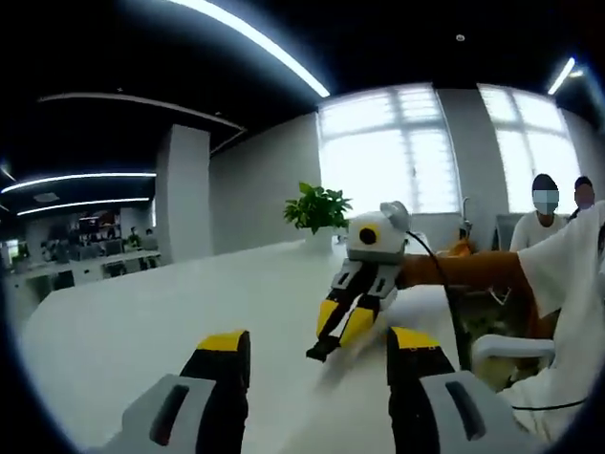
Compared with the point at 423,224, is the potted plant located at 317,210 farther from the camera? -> no
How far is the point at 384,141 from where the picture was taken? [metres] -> 2.170
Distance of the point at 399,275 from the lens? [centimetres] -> 25.7
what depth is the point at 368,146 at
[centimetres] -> 227.8
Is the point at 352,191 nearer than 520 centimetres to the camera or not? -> yes
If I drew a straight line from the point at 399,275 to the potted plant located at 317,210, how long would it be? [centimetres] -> 78.9
